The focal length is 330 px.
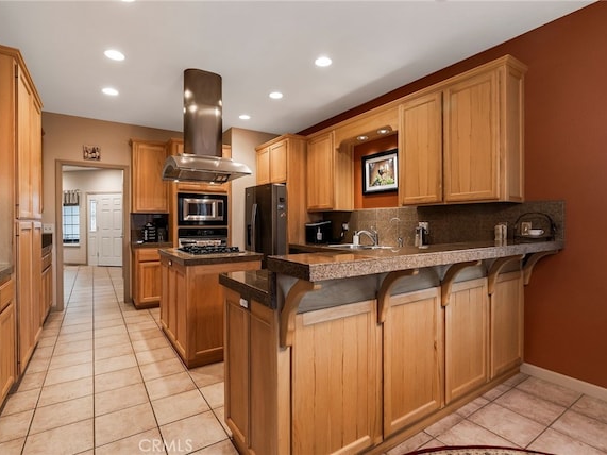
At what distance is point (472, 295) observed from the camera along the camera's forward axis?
2.29 m

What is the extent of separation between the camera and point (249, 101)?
4294 mm

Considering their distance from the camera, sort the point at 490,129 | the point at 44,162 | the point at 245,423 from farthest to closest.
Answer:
the point at 44,162 → the point at 490,129 → the point at 245,423

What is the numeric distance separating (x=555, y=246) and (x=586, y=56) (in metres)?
1.43

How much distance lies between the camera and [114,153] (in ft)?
16.7

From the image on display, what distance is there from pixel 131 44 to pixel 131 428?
305 cm

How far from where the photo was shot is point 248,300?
1.64 metres

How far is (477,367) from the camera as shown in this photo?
2.35m

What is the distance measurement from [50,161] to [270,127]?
3300 millimetres

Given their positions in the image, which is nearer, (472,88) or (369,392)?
(369,392)

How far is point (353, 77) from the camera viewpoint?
3.62 m

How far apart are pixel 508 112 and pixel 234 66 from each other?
2564mm

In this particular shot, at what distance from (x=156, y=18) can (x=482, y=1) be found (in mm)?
2456

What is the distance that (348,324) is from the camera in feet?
5.35

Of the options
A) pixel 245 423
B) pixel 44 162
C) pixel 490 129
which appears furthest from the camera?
pixel 44 162

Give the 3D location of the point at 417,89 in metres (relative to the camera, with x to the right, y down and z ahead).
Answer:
(1.28, -1.54, 3.67)

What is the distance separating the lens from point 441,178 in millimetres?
3074

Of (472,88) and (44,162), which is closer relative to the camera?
(472,88)

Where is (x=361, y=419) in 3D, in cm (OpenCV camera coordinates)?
(30, 100, 169)

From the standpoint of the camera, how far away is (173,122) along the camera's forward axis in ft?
16.9

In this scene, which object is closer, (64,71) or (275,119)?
(64,71)

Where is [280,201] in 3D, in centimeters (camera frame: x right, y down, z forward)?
(-33, -37, 460)

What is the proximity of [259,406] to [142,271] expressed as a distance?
400 cm
